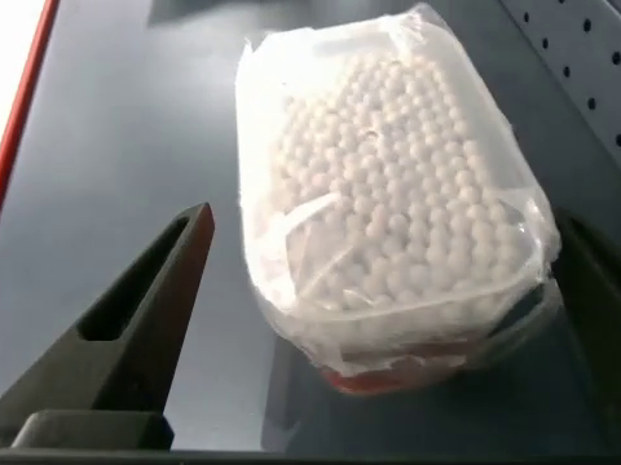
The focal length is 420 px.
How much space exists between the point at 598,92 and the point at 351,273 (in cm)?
17.7

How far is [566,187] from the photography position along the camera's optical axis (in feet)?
0.580

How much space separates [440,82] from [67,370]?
3.76 inches

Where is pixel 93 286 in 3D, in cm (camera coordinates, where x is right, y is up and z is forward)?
(-8.7, -2.2, 17.9)

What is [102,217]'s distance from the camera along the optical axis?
0.642ft

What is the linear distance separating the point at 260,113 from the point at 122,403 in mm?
69

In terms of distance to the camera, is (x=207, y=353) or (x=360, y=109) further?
(x=207, y=353)

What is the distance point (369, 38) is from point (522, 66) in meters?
0.149

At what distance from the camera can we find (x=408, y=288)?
0.078 m

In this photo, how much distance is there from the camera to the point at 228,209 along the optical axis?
0.190 m

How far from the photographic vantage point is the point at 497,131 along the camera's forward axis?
0.092 m

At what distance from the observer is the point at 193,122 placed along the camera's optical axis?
0.727ft

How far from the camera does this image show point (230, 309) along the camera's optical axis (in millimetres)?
166

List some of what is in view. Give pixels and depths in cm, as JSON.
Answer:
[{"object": "tub", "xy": [396, 194], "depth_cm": 8.6}]

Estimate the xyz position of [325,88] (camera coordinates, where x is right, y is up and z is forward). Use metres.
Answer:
(0.004, 0.036, 0.106)

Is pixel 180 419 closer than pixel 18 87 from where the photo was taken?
Yes

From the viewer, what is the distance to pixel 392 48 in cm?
10.7

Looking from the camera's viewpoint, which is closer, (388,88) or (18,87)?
(388,88)
